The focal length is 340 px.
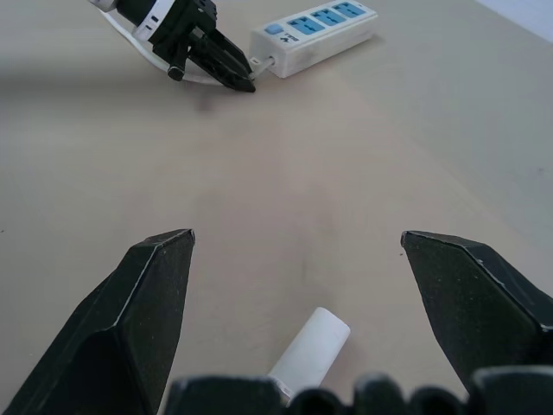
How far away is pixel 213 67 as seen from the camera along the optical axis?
32.8cm

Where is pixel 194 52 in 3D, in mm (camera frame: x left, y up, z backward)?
(72, 145, -316)

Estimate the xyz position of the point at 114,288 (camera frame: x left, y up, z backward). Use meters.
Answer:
(0.029, -0.015, -0.064)

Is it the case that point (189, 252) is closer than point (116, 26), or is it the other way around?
point (189, 252)

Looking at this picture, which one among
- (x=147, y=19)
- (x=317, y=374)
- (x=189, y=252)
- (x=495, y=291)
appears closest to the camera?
(x=495, y=291)

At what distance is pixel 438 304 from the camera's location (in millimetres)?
83

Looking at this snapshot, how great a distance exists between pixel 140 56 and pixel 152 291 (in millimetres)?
371

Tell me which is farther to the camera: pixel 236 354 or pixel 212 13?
pixel 212 13

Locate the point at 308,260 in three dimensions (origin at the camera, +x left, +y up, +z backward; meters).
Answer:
(-0.026, -0.038, -0.242)

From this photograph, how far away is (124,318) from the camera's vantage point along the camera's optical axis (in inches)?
2.31

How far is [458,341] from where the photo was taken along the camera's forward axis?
2.94 inches

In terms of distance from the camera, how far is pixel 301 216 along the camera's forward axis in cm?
26.6

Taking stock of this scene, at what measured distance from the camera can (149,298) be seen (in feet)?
0.220

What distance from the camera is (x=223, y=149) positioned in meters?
0.304

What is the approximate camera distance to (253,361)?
198 mm

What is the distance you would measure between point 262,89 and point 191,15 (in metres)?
0.098

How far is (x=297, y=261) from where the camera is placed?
241 millimetres

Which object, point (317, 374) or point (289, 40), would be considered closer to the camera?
point (317, 374)

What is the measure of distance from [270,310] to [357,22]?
0.340 meters

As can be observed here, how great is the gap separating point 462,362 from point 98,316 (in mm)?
75

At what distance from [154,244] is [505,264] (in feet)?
0.246

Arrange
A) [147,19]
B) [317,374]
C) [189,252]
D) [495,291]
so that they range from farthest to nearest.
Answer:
[147,19] > [317,374] > [189,252] > [495,291]

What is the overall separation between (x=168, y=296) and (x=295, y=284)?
0.523 ft
